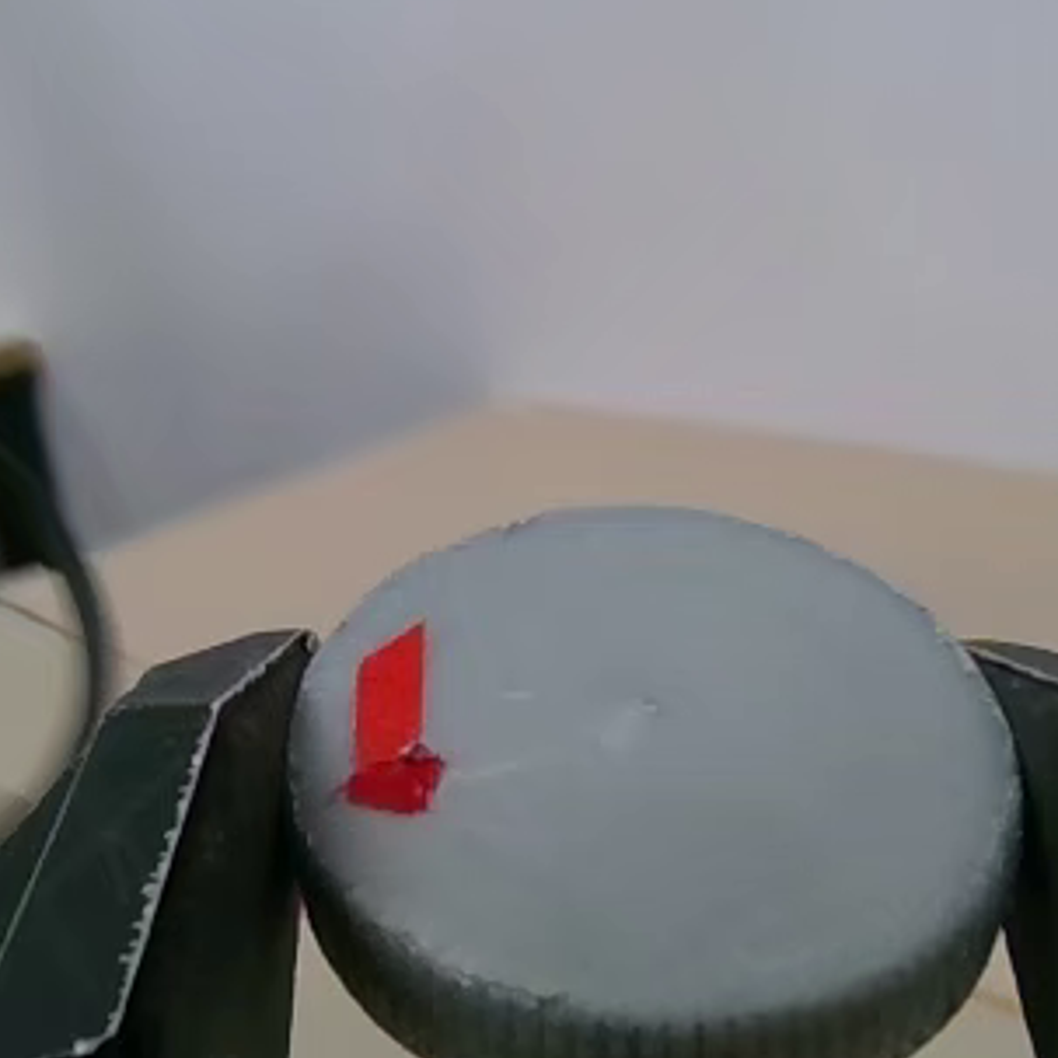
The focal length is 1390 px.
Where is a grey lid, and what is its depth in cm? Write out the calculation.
Pixel: (696, 885)
Edge pixels: (303, 837), (1017, 795)
Size in the image = sqrt((1017 - 303)^2 + (837 - 795)^2) = 715 px
Real size: about 4.4 cm
Depth = focal length * real size / size in the image = 1390 * 4.4 / 715 = 8.6 cm
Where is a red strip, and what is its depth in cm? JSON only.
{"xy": [392, 769], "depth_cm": 8.7}
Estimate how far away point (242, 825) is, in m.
0.082
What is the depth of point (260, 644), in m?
0.096
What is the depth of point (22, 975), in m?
0.062
